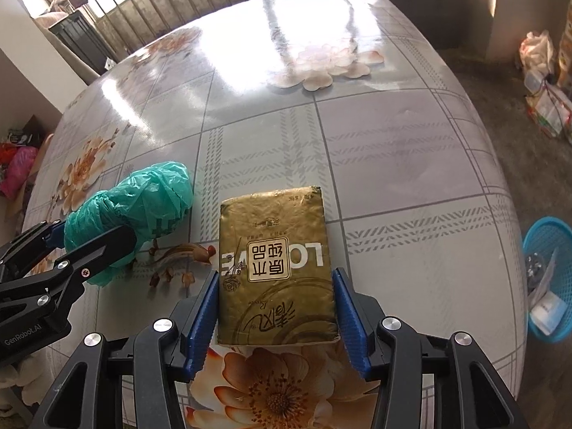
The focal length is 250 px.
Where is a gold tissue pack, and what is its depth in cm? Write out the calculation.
Pixel: (276, 269)
Opposite edges: (220, 274), (330, 263)
Size in the image = sqrt((330 - 220)^2 + (274 - 263)^2) = 111 px
Physical size: about 5.0 cm
Depth = focal length * physical size / size in the image = 250 * 5.0 / 111 = 11.3 cm
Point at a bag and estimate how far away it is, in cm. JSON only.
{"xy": [137, 212], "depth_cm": 13.6}
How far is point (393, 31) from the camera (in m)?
0.21
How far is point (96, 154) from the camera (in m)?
0.26
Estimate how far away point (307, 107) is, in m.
0.18
